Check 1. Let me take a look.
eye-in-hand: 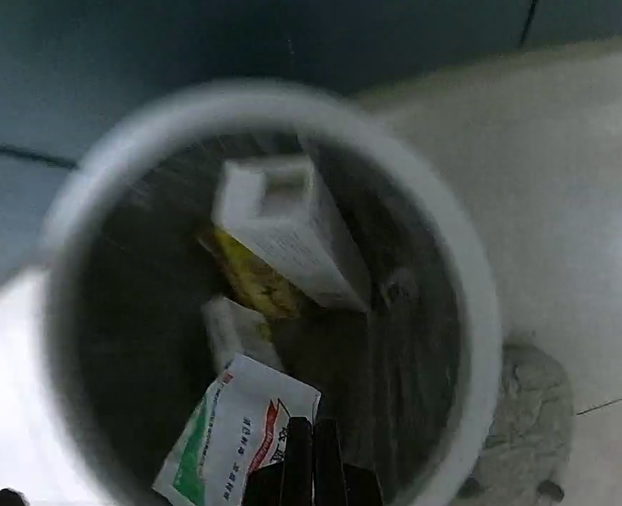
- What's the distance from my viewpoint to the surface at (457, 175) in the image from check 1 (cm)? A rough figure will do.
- 37 centimetres.
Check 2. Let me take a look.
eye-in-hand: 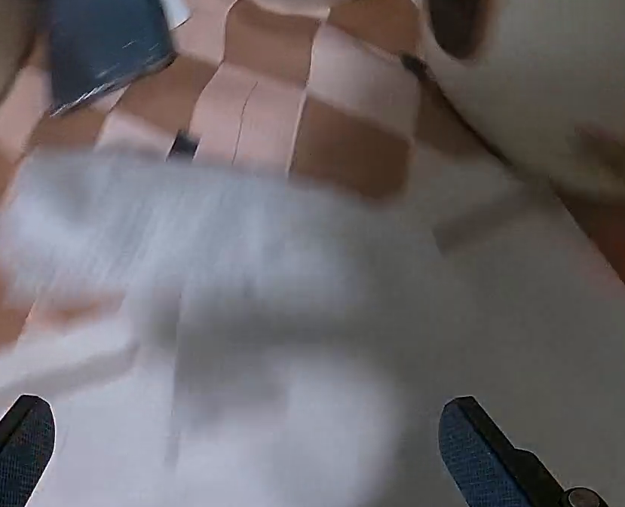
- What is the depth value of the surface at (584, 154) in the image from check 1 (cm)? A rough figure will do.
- 34 centimetres.
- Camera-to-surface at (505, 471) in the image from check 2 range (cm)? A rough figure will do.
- 8 centimetres.
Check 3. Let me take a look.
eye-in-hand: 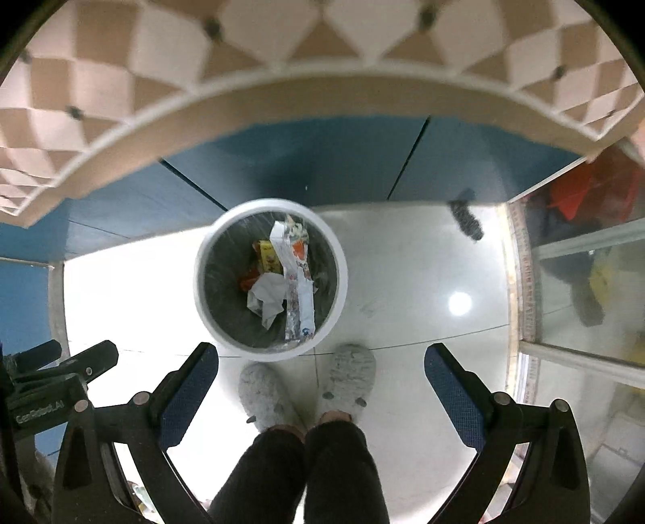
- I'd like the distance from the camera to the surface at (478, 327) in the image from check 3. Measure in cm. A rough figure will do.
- 55 centimetres.
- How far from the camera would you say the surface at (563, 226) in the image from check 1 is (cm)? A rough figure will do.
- 34 centimetres.
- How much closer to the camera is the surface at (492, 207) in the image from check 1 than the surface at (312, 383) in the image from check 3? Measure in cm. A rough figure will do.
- 21 centimetres.
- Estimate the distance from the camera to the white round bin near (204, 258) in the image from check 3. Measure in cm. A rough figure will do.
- 36 centimetres.
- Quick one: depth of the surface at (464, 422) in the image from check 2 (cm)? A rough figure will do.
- 10 centimetres.
